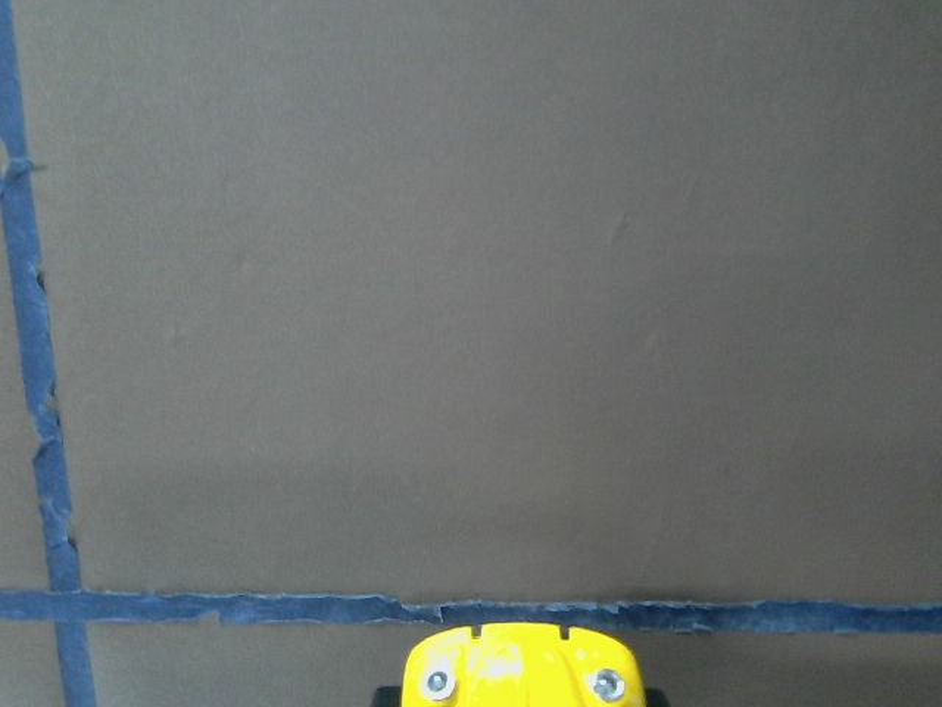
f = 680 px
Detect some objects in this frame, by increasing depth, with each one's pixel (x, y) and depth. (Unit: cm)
- blue tape: [22, 245], 19.3 cm
- blue tape: [81, 606], 20.7 cm

